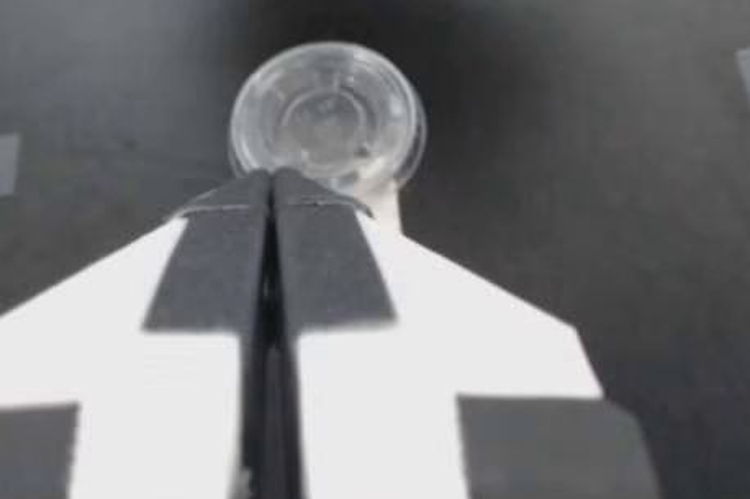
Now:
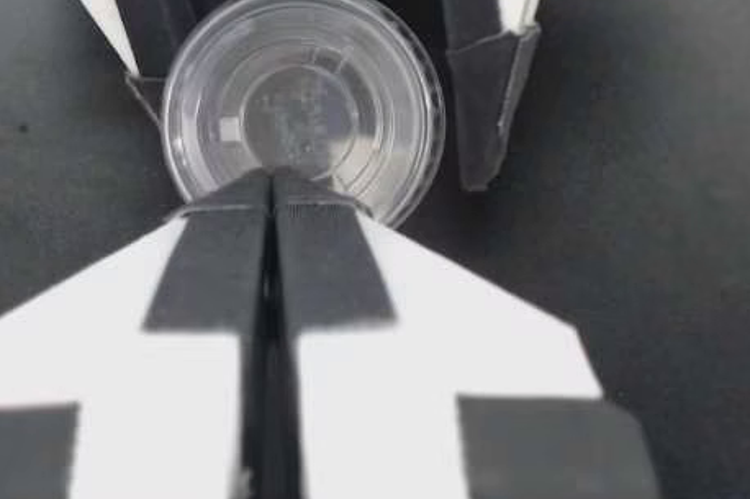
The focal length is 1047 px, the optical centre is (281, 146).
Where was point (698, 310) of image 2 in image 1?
[627, 281]
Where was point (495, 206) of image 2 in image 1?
[481, 205]
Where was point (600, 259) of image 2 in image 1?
[557, 244]
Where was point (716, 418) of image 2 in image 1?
[636, 357]
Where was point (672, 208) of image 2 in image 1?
[612, 208]
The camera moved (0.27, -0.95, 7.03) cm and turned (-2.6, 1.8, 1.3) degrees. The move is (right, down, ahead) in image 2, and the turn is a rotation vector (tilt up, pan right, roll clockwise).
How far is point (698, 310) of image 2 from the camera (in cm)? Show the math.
In image 1: (627, 281)
Lens distortion: small
Corrected for the turn = (627, 281) rotated by (2.6, -1.8, -1.3) degrees = (592, 224)
Disparity in x = 592 - 698 = -106 px
Pixels from centre = 592 - 281 = 311 px
Depth = (focal length × move right - pixels from centre × move ahead) / disparity = (1047 × 0.27 - 311 × 7.03) / (-106) = (282.69 - 2186.33) / (-106) = -1903.64 / (-106) = 18.0 cm
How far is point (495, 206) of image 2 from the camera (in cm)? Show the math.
In image 1: (481, 205)
Lens distortion: small
Corrected for the turn = (481, 205) rotated by (2.6, -1.8, -1.3) degrees = (448, 153)
Disparity in y = 153 - 206 = -53 px
Pixels from centre = 153 - 146 = 7 px
Depth = (focal length × move down - pixels from centre × move ahead) / disparity = (1047 × (-0.95) - 7 × 7.03) / (-53) = (-994.65 - 49.21) / (-53) = -1043.86 / (-53) = 19.7 cm
